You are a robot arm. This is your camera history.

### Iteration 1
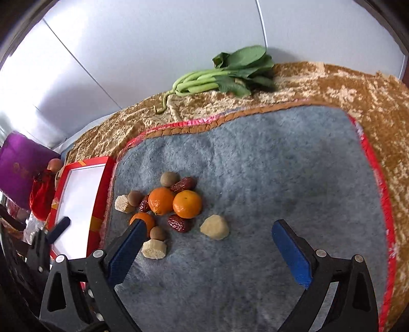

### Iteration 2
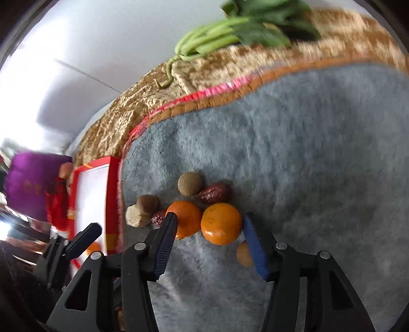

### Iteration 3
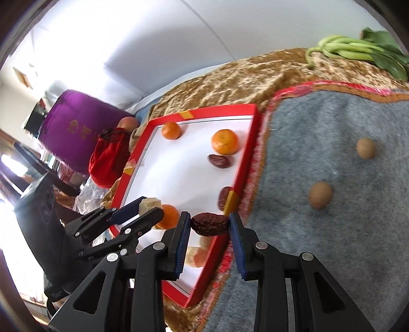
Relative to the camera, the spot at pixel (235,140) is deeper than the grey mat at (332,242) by 8.5 cm.
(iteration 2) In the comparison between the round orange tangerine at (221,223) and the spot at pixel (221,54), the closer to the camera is the round orange tangerine at (221,223).
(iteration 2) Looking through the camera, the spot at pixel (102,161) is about 22.5 cm away.
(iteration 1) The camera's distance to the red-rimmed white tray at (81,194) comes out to 27.9 cm.
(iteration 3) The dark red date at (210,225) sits 11.3 cm from the camera.
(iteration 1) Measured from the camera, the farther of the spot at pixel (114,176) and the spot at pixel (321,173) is the spot at pixel (114,176).
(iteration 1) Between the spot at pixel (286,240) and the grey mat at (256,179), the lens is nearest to the spot at pixel (286,240).
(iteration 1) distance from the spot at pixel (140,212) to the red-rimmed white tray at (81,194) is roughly 21.8 cm
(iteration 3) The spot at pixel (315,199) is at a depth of 11.6 cm.
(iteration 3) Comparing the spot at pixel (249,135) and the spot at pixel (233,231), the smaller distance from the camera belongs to the spot at pixel (233,231).
